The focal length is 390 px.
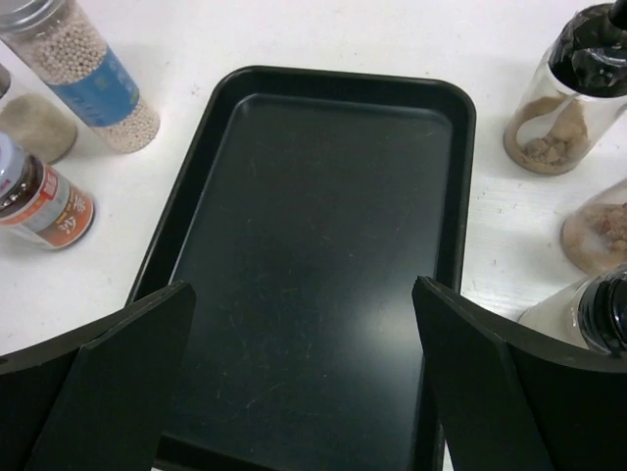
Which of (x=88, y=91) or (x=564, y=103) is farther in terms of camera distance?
(x=88, y=91)

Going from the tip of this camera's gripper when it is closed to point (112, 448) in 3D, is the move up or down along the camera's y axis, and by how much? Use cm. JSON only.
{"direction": "down", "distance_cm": 3.0}

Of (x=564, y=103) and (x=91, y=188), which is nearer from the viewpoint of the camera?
(x=564, y=103)

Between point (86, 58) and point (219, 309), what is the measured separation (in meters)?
0.22

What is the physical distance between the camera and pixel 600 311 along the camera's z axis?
0.17m

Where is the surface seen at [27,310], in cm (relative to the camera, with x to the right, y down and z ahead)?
(-24.7, 6.1, 32.7)

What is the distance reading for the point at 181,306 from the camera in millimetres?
135

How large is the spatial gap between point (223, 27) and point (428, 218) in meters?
0.32

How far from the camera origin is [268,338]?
293 mm

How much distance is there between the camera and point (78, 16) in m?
0.28

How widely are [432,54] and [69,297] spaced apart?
407 mm

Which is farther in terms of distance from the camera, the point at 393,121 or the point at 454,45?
the point at 454,45

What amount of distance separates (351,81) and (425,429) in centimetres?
29.1

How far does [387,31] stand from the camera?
401mm

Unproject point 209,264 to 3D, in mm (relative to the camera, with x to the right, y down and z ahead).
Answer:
(-89, 21, 322)

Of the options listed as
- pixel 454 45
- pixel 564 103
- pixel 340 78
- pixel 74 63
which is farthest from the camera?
pixel 454 45

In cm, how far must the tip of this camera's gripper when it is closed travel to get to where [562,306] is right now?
15.1

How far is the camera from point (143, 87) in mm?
413

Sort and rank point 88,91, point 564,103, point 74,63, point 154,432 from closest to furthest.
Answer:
point 154,432
point 564,103
point 74,63
point 88,91

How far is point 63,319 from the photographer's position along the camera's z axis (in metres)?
0.32

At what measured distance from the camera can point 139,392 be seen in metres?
0.10

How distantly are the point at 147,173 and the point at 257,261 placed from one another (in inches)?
5.82

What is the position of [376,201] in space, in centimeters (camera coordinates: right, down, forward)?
(5.2, -3.1, 32.5)

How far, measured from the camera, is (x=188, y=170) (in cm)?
33.7

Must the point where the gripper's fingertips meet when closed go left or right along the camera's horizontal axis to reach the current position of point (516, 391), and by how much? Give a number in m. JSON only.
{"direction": "right", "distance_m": 0.043}

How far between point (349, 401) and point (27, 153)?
0.30 metres

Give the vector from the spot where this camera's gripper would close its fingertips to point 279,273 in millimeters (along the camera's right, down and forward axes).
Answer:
(-24, 8, 162)
